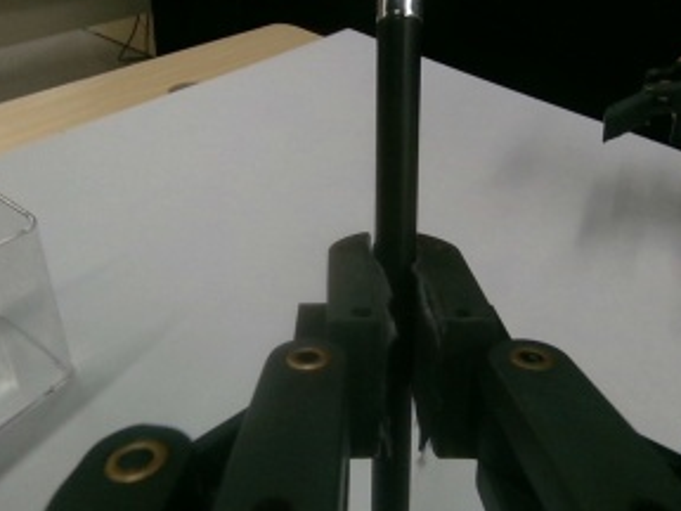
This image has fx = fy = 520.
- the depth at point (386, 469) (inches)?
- 3.8 inches.
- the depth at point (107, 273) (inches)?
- 10.9 inches.
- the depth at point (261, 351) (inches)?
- 10.2 inches.
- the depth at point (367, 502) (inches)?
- 8.4 inches.
